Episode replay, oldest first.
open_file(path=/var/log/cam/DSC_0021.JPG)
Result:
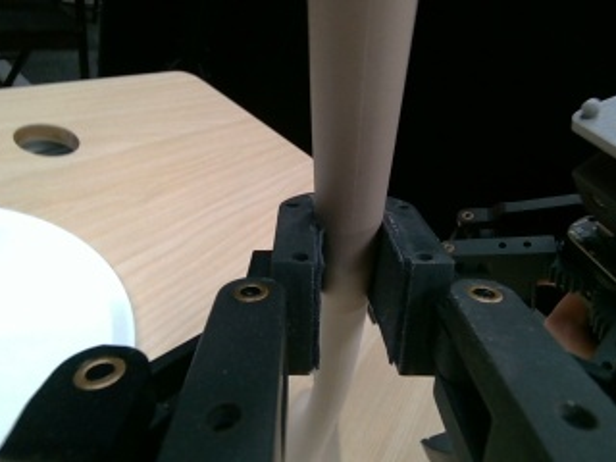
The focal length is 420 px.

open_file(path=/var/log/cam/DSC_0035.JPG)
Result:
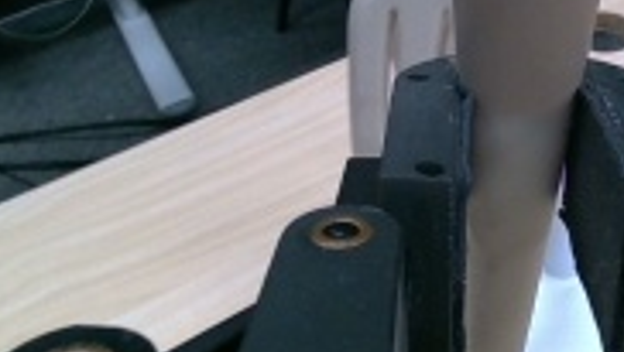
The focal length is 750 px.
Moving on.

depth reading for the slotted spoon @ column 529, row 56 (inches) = 3
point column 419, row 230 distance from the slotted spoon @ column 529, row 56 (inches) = 1
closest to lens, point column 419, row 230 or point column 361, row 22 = point column 419, row 230
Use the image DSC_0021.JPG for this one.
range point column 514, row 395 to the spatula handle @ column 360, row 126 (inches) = 2
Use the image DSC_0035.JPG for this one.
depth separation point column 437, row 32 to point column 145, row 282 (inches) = 7
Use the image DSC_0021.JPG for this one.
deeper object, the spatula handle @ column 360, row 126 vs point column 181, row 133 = point column 181, row 133
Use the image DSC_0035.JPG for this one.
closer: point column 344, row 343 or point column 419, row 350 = point column 344, row 343
